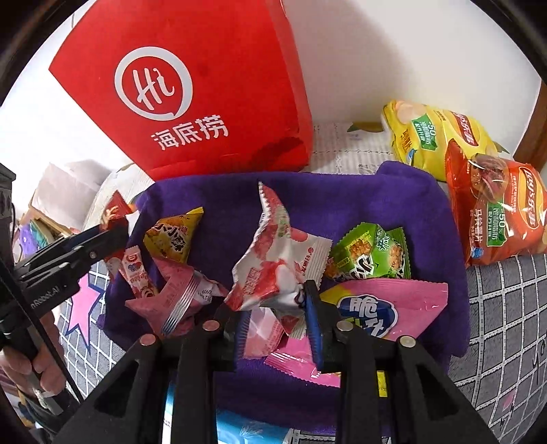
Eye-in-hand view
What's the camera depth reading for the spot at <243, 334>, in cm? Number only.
8.1
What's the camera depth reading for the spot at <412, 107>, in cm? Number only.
17.5
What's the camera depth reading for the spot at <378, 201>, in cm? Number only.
17.2
